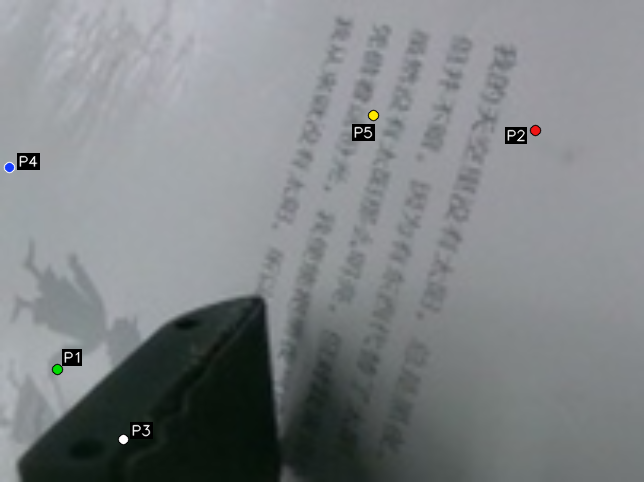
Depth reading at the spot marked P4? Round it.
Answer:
6 inches
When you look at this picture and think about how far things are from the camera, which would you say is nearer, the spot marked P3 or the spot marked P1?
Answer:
the spot marked P3
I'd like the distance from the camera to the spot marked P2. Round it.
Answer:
3 inches
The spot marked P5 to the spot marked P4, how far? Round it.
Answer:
3 inches
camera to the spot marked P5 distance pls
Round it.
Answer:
4 inches
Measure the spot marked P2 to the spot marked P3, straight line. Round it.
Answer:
2 inches
